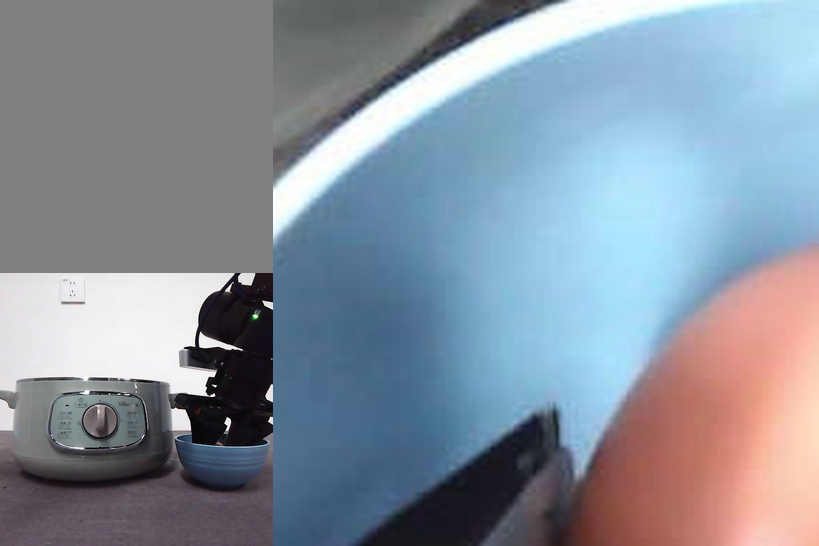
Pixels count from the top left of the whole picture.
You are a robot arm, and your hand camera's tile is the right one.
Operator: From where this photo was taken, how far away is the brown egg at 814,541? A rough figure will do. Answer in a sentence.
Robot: It's about 104 mm away.
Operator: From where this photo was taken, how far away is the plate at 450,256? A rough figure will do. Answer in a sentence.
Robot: It's about 123 mm away.
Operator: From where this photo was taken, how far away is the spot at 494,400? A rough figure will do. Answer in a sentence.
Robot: It's about 141 mm away.
